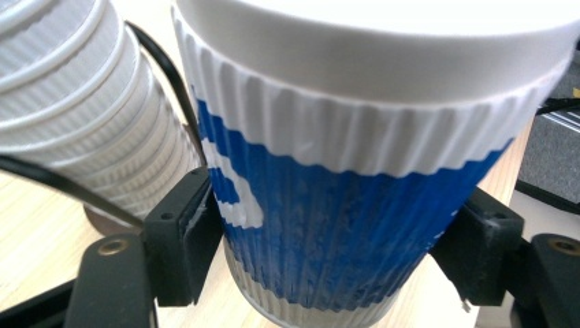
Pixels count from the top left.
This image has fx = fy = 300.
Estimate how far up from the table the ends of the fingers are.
The tips are 13.3 cm up.

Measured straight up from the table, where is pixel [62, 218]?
It's 0.0 cm up.

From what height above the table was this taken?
It's 23.7 cm up.

